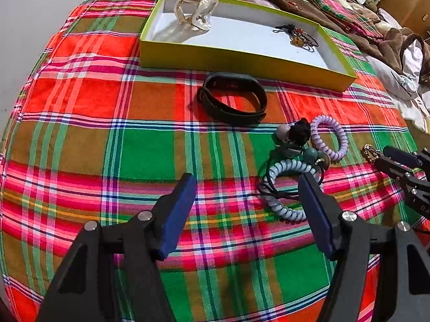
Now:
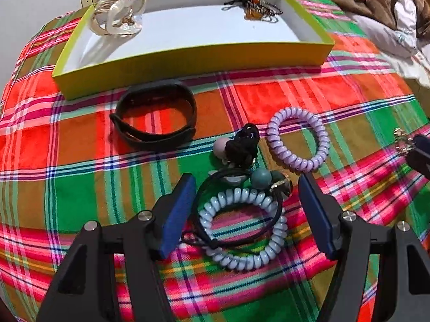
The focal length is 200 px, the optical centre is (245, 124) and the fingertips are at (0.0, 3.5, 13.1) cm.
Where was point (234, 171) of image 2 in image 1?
[293, 146]
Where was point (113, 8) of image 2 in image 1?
[202, 4]
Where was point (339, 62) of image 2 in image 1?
[355, 92]
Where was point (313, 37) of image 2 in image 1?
[340, 70]
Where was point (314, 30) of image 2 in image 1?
[342, 64]
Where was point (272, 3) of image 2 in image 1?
[311, 35]
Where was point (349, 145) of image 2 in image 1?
[359, 151]
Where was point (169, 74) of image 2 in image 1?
[239, 70]
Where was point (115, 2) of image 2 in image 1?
out of view
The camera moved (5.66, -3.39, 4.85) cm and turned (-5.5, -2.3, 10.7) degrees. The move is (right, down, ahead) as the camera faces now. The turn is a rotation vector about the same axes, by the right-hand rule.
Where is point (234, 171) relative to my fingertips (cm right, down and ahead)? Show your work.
In image 1: (293, 146)
Lens distortion: small
Corrected for the turn = (293, 146) rotated by (5.5, 2.3, -10.7) degrees = (303, 117)
Shift in x = 303 - 234 = 69 px
Pixels from centre = 303 - 245 = 58 px
Depth = (focal length × move right - pixels from centre × move ahead) / shift = (200 × 5.66 - 58 × 4.85) / 69 = (1132 - 281.3) / 69 = 850.7 / 69 = 12.3 cm
Right of the camera = (x - centre x) × depth / focal length = (234 - 245) × 12.3 / 200 = -0.7 cm
Down from the camera = (y - centre y) × depth / focal length = (171 - 124) × 12.3 / 200 = 2.9 cm
Offset = (right, down, depth) - fingertips = (-0.7, 2.9, 12.3) - (0.0, 3.5, 13.1) = (-0.7, -0.6, -0.8) cm
If I closed now, would that point be between the fingertips? yes
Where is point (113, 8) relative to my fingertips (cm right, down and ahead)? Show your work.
In image 1: (202, 4)
Lens distortion: too large to triangulate
Depth ≈ 13.5 cm
Right of the camera ≈ -12.6 cm
Down from the camera ≈ -11.1 cm
Offset = (right, down, depth) - fingertips = (-12.6, -11.1, 13.5) - (0.0, 3.5, 13.1) = (-12.6, -14.6, 0.4) cm
If I closed now, would that point be between the fingertips? no
